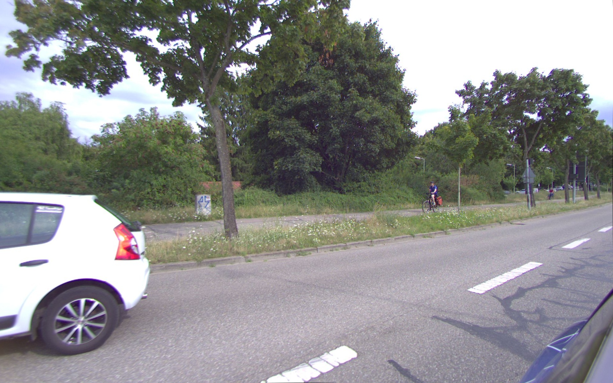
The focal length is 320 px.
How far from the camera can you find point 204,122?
40742mm

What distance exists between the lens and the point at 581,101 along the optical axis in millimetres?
21364

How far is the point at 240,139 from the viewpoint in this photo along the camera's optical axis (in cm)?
2125

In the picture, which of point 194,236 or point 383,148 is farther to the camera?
point 383,148

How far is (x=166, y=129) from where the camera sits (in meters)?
14.3

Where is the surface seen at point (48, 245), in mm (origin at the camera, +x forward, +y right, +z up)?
(2945, -2359, -514)

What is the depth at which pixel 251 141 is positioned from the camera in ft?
65.8

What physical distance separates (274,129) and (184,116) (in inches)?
188

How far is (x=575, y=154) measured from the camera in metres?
29.1

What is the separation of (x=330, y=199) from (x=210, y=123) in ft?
84.2

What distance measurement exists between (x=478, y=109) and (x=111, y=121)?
24139mm

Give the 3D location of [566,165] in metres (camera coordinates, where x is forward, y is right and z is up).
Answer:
(37.99, 31.66, 2.58)

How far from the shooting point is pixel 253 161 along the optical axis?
1975 centimetres

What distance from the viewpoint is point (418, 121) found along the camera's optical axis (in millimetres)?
22694

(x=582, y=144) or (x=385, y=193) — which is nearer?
(x=385, y=193)

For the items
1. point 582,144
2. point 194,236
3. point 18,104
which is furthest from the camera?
point 18,104

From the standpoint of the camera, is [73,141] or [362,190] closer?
[362,190]

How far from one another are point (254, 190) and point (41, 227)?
45.2ft

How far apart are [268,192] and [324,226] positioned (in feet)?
27.7

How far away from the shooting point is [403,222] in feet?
39.8

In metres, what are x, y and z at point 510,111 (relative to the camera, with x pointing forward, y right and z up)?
(22.05, 14.50, 5.10)

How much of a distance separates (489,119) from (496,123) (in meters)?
0.59

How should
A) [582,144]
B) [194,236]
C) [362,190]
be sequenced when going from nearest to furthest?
[194,236]
[362,190]
[582,144]
